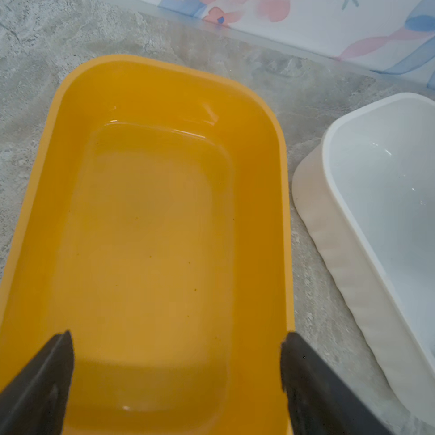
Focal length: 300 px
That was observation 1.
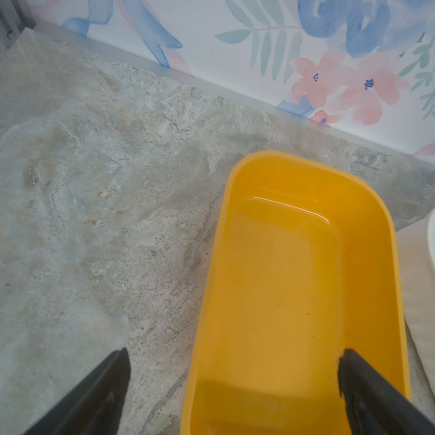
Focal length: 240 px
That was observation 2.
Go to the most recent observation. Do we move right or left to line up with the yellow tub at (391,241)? right
